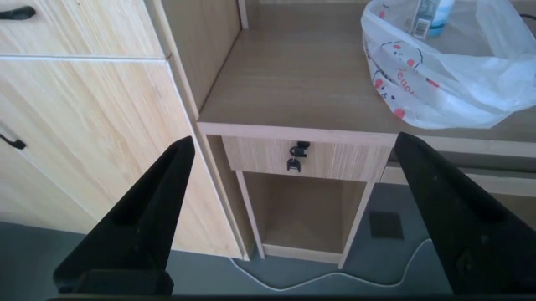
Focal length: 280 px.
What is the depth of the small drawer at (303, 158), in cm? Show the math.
True size ~ 28.7 cm
Opposite edges: (227, 154), (385, 164)
Size in the image = sqrt((385 - 227)**2 + (164 - 154)**2) = 158 px
Depth = focal length * true size / size in the image = 280 * 28.7 / 158 = 50.9 cm
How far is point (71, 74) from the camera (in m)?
0.411
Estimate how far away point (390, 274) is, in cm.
93.4
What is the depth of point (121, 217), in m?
0.087
